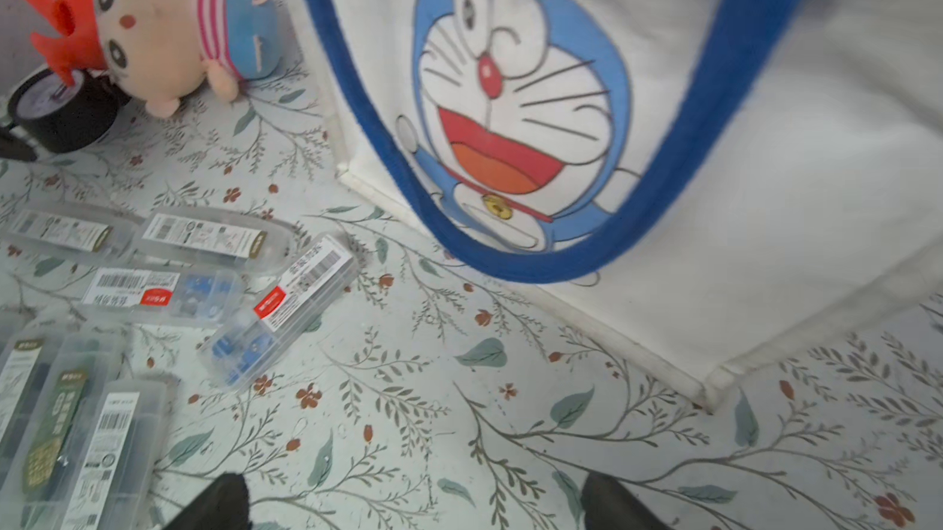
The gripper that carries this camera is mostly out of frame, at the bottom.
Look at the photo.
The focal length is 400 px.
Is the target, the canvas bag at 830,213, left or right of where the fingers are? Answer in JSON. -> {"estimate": "right"}
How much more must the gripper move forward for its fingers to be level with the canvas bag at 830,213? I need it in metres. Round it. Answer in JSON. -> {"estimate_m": 0.07}
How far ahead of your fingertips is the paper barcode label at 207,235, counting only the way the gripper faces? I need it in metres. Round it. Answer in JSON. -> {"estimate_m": 0.25}
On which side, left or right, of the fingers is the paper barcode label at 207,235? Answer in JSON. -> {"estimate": "left"}
